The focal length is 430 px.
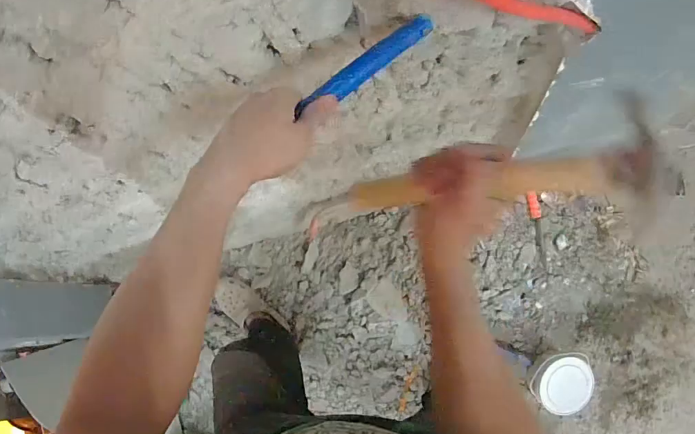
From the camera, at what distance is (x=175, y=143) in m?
0.655

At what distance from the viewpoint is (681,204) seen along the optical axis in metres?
1.243

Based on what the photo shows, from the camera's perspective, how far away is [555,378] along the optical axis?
3.447 feet

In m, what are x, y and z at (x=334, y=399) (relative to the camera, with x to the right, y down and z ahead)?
(-0.044, 0.623, 1.361)

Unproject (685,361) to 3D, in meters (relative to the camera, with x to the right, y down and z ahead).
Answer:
(1.272, 0.497, 1.144)

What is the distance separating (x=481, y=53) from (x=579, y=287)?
0.979 m

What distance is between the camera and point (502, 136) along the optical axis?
0.956m

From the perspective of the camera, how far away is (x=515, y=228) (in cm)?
130.4

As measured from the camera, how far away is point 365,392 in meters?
1.335

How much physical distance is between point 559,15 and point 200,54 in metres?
0.452

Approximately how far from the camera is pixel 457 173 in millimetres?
373

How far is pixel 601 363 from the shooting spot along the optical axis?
1211 mm

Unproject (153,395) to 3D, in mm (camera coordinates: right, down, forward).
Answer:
(-150, 134, 280)

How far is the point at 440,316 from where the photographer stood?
377mm
